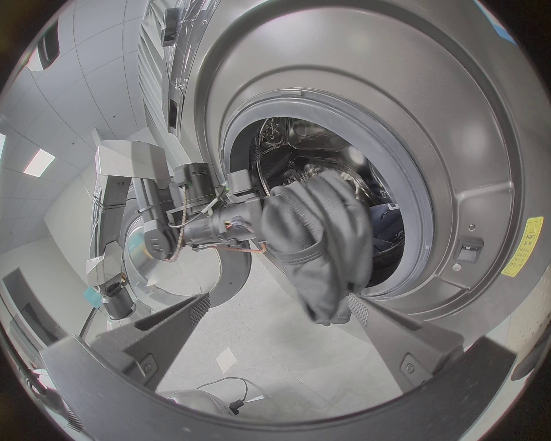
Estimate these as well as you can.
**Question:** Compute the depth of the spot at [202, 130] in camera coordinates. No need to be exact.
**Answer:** 218 mm.

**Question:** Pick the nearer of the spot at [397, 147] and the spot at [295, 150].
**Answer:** The spot at [397, 147].

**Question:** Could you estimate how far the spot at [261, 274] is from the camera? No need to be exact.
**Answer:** 850 mm.

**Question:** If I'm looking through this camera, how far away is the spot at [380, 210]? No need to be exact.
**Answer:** 305 mm.

